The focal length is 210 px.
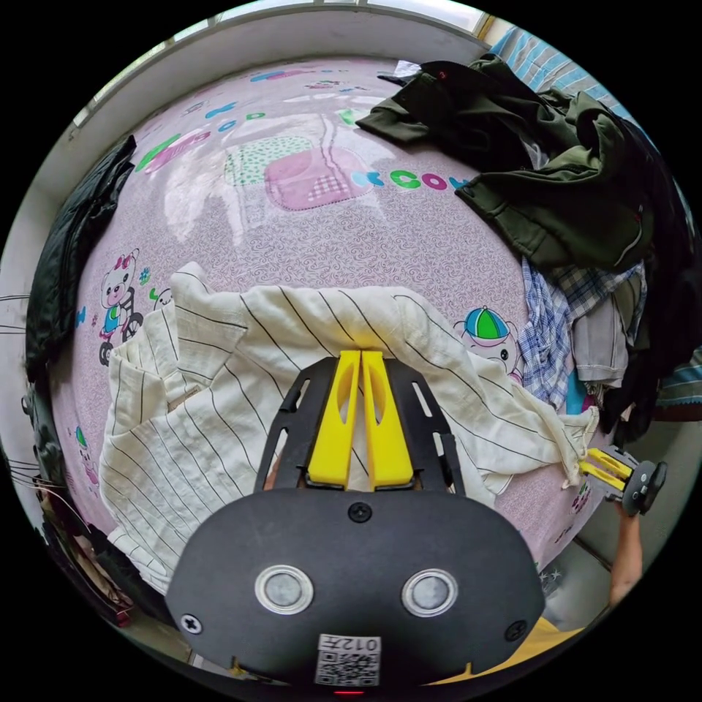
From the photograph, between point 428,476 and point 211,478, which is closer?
point 428,476

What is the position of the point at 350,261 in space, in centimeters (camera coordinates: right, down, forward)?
(-0.4, -8.8, 17.9)

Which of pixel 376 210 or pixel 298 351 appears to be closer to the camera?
pixel 298 351

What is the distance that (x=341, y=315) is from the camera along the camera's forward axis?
133mm

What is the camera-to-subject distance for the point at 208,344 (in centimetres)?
14.3

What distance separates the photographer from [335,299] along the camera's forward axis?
133 mm

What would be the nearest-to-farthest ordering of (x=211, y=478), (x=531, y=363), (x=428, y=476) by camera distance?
(x=428, y=476)
(x=211, y=478)
(x=531, y=363)

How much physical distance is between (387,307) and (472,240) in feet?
0.548

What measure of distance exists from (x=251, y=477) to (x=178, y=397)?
0.099m

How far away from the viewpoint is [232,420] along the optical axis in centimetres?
14.9

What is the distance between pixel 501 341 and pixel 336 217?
8.60 inches

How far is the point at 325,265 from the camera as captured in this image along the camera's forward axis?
6.95 inches

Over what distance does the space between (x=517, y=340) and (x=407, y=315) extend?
160 mm

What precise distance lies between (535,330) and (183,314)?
0.355m

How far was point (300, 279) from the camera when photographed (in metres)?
0.173

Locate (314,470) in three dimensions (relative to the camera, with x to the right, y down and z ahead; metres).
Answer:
(-0.013, 0.039, 0.063)

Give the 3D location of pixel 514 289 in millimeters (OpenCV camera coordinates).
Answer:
(195, -81, 197)

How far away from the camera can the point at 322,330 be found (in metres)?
0.139

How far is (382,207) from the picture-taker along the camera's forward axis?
188 millimetres

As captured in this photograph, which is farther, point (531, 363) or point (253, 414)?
point (531, 363)

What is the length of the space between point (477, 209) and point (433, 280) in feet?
0.453

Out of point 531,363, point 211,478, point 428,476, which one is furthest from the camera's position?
point 531,363

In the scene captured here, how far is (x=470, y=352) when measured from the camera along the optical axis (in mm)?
185
